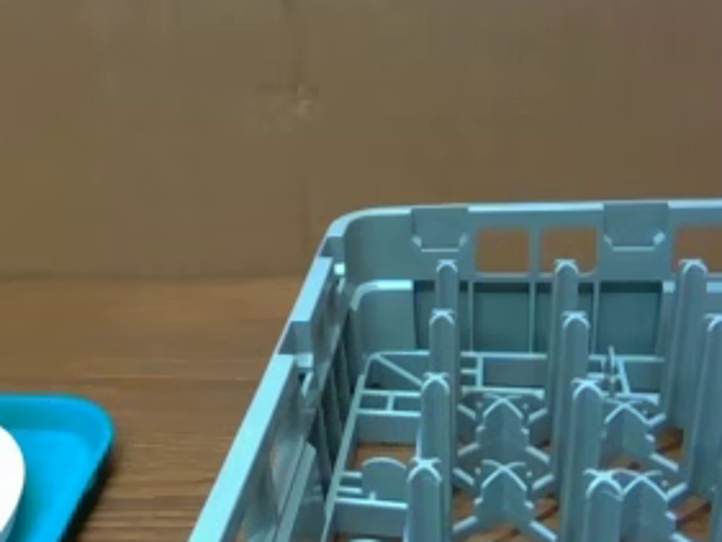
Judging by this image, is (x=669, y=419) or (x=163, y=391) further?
(x=163, y=391)

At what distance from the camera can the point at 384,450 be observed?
41.8 cm

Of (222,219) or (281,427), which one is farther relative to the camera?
(222,219)

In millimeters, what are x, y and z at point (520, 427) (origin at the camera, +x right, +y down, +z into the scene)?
(72, 74, 407)

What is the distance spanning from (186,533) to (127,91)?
0.354m

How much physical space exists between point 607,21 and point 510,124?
8.3 centimetres

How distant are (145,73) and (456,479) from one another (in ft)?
1.220

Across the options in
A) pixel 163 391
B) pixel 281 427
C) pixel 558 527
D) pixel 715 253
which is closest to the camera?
pixel 281 427

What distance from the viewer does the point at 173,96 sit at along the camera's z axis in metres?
0.601

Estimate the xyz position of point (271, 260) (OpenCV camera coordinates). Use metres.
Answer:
(-0.071, -0.008, 0.647)

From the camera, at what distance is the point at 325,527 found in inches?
13.65

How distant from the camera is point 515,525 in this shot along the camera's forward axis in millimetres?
376

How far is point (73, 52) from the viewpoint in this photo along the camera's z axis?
0.594 meters

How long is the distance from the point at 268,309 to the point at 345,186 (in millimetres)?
106

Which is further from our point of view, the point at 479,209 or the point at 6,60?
the point at 6,60

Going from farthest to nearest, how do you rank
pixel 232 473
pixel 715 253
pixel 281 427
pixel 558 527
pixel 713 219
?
pixel 715 253, pixel 713 219, pixel 558 527, pixel 281 427, pixel 232 473

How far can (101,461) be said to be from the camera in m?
0.408

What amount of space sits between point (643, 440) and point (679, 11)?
0.280 meters

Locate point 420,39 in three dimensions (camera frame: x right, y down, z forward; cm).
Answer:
(3.6, -15.2, 57.2)

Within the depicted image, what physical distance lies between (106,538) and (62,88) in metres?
0.367

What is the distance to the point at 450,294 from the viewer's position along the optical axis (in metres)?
0.468

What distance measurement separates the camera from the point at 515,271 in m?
0.472

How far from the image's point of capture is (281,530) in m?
0.287
